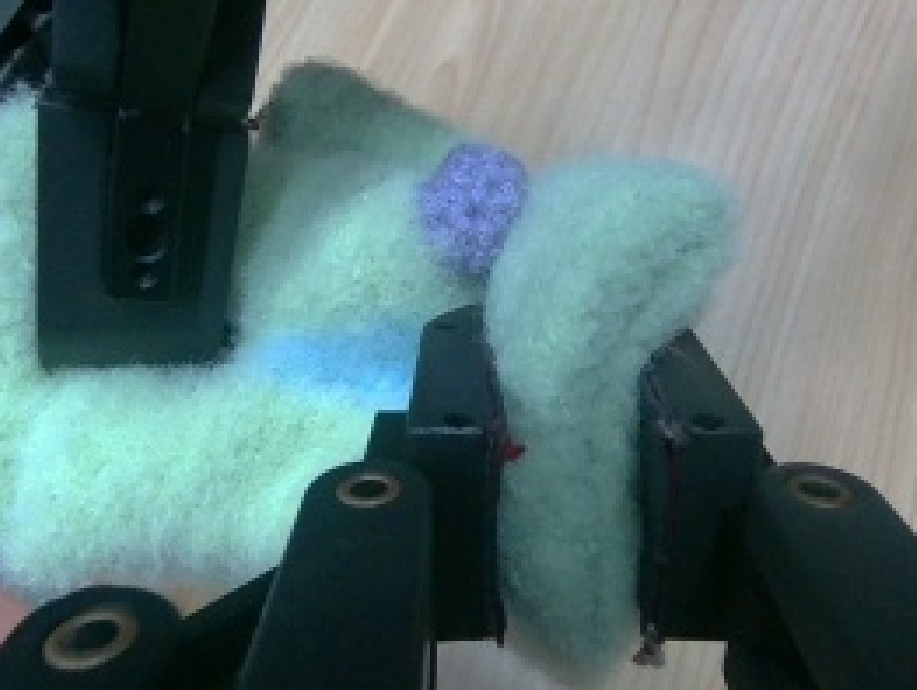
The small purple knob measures 13 mm across.
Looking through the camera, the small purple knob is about 100 mm away.
